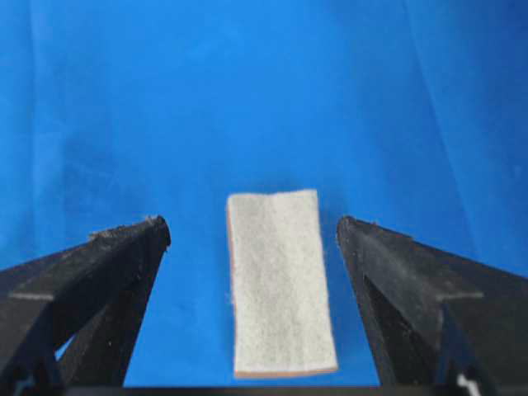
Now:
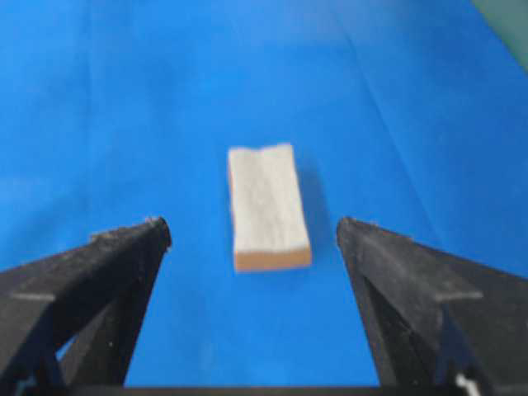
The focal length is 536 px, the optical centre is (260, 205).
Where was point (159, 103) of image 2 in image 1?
[129, 101]
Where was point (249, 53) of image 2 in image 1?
[254, 17]
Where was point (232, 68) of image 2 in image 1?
[229, 43]
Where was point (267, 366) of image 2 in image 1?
out of view
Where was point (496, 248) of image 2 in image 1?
out of view
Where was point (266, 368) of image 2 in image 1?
out of view
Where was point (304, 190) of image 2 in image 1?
[324, 261]
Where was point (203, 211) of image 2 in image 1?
[189, 290]
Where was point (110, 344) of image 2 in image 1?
on the gripper
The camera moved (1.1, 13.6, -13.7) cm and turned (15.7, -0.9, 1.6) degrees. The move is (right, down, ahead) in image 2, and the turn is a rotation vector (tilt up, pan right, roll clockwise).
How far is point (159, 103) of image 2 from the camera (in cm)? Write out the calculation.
In image 1: (129, 101)
Lens distortion: small
With the camera's turn undone = (129, 101) rotated by (-15.7, 0.9, -1.6) degrees = (139, 253)
Parallax in y = 253 - 103 = 150 px
Pixels from centre = 253 - 205 = 48 px
Depth = (focal length * move down - pixels from centre * move ahead) / parallax = (536 * 13.6 - 48 * (-13.7)) / 150 = (7289.6 - (-657.6)) / 150 = 7947.2 / 150 = 53.0 cm
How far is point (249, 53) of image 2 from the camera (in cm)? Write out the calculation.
In image 1: (254, 17)
Lens distortion: small
With the camera's turn undone = (254, 17) rotated by (-15.7, 0.9, -1.6) degrees = (260, 171)
Parallax in y = 171 - 53 = 118 px
Pixels from centre = 171 - 205 = -34 px
Depth = (focal length * move down - pixels from centre * move ahead) / parallax = (536 * 13.6 - (-34) * (-13.7)) / 118 = (7289.6 - 465.8) / 118 = 6823.8 / 118 = 57.8 cm
